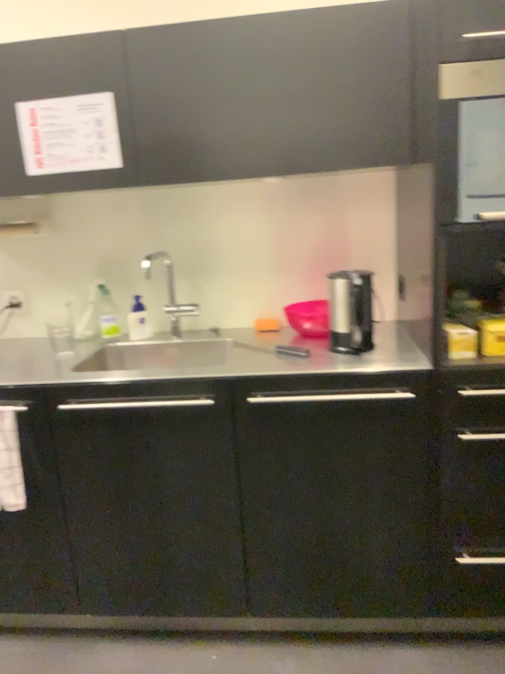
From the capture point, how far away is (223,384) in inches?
62.7

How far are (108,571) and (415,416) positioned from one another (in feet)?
3.54

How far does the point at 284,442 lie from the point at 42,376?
0.76 metres

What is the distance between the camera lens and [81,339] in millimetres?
2217

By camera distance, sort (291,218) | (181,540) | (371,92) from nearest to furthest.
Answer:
(371,92) < (181,540) < (291,218)

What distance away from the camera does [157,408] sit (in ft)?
5.36

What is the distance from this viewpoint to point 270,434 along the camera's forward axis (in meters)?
1.61

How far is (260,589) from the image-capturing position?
1746 millimetres

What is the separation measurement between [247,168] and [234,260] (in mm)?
478

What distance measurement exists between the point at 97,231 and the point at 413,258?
1.18 m

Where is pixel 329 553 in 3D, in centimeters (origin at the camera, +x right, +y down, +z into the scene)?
(23, 67, 169)

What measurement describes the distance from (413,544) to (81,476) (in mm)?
1009

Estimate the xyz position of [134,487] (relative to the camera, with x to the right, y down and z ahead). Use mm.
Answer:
(-354, 476, 1705)

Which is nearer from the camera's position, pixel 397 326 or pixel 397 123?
pixel 397 123

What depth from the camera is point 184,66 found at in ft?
5.41

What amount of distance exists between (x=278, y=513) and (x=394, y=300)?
2.69 ft

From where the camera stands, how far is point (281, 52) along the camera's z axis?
1.62 m

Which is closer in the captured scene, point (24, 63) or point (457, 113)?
point (457, 113)

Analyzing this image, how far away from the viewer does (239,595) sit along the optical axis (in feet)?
5.76

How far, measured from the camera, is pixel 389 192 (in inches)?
79.3

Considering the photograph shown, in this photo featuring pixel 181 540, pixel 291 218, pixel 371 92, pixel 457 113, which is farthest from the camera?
pixel 291 218

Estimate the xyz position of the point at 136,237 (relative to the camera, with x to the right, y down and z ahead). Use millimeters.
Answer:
(-435, -352, 2143)

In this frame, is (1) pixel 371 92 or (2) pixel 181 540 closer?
(1) pixel 371 92
